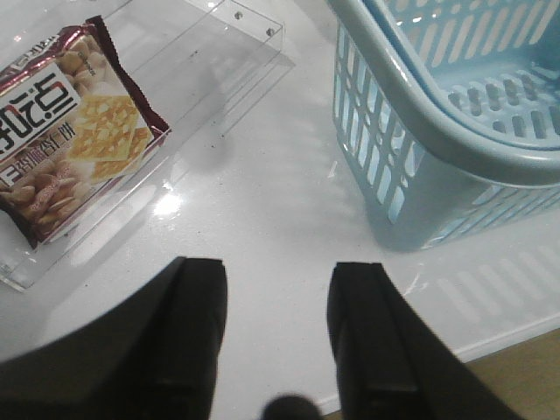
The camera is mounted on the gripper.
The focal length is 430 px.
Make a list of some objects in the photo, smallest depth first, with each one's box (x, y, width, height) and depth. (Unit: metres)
blue plastic basket: [327, 0, 233, 248]; 0.202 m
brown snack package: [0, 17, 169, 231]; 0.317 m
clear acrylic tray: [0, 0, 283, 290]; 0.469 m

